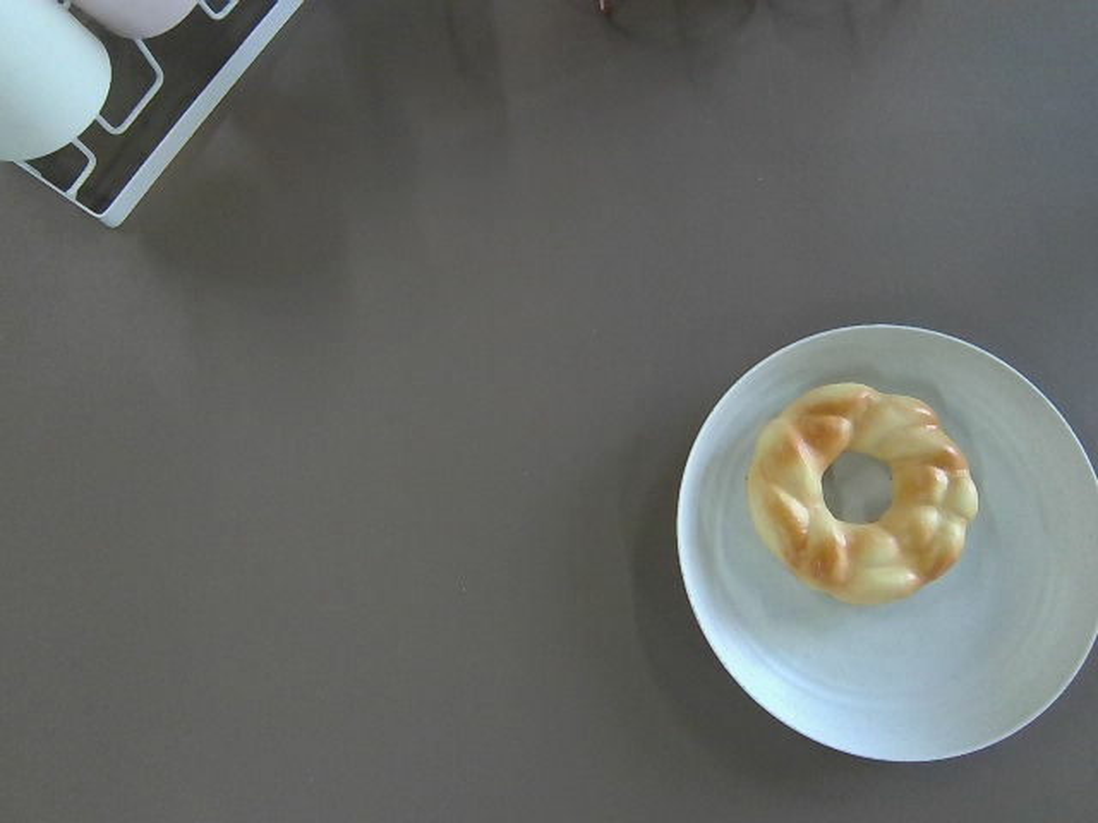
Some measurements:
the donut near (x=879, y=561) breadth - 0.098 metres
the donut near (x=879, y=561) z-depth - 0.360 metres
